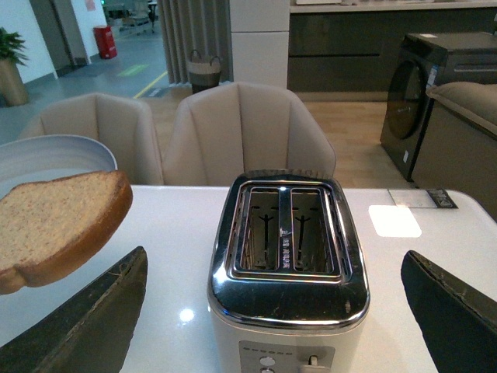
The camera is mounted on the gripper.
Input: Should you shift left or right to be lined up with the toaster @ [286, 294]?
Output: right
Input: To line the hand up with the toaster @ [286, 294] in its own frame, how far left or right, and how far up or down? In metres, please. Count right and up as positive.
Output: 0.026, -0.146
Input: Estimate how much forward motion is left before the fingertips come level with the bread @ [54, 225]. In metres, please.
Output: 0.094
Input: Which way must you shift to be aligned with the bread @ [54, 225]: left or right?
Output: left
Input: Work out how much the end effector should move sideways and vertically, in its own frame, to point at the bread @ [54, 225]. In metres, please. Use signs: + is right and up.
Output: -0.142, -0.057
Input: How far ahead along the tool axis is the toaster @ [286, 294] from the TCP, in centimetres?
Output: 11.3
